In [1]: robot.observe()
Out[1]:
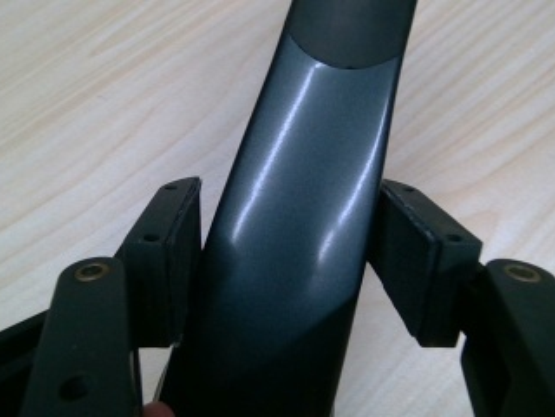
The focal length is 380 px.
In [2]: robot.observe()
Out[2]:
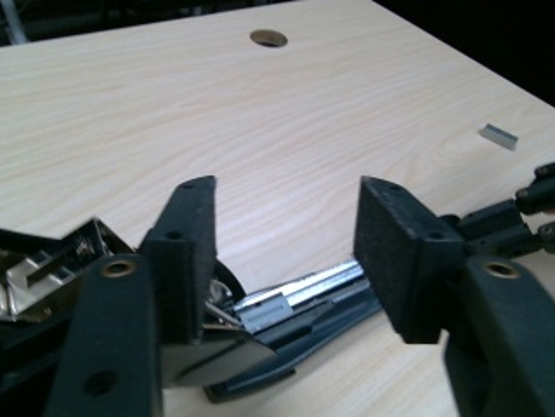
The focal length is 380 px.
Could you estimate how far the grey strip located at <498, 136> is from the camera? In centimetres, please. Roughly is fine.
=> approx. 41 cm
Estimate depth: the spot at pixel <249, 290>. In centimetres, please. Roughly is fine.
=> approx. 25 cm
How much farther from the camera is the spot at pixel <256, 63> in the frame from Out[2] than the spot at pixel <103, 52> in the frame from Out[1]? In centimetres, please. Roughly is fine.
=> 25 cm
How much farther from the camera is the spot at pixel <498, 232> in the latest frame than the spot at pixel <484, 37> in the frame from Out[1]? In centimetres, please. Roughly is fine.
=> 9 cm
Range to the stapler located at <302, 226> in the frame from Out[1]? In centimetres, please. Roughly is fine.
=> approx. 9 cm
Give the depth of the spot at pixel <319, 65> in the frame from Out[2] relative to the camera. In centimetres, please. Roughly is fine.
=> approx. 46 cm
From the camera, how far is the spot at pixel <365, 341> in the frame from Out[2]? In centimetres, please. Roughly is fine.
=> approx. 24 cm
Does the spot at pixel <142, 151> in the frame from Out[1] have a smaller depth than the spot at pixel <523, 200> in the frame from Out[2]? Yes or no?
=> yes
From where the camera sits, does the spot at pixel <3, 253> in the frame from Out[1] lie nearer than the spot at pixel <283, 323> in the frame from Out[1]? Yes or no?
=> no
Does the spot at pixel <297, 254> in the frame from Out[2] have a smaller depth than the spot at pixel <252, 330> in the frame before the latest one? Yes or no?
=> no
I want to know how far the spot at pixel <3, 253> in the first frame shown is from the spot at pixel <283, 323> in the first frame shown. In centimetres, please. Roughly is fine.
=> approx. 14 cm
